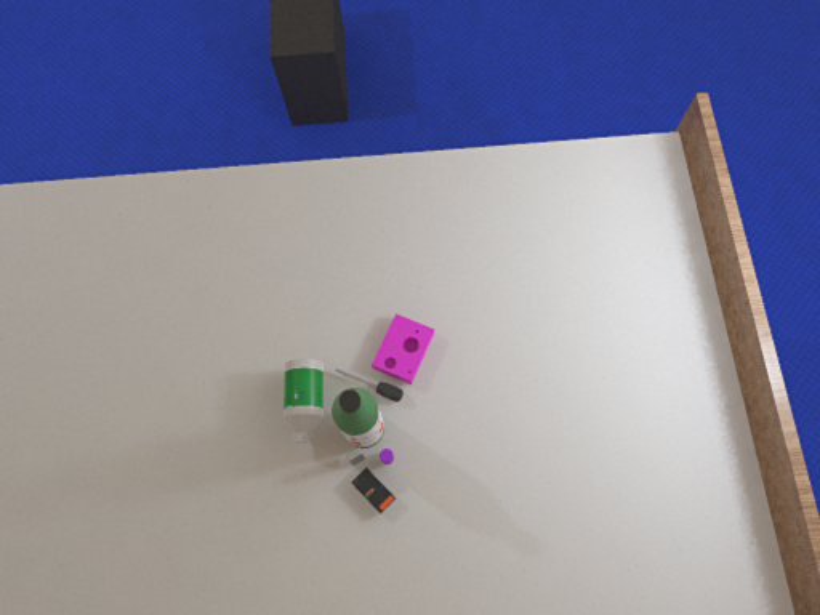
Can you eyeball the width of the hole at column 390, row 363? Around 2.0 centimetres
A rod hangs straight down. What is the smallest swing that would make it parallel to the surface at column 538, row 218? Around 90°
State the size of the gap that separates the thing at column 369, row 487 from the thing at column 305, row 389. Around 8.9 centimetres
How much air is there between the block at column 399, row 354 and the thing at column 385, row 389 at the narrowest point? Around 1.6 centimetres
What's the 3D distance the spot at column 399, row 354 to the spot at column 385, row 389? Around 6.5 centimetres
